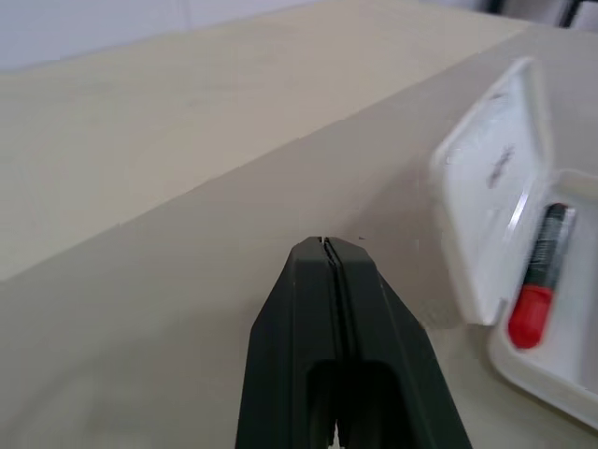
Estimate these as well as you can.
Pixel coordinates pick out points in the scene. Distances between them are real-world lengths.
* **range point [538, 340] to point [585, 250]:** 10.4 cm
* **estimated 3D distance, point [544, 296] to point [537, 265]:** 2.5 cm
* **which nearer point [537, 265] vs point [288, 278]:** point [288, 278]
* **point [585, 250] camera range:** 23.8 cm
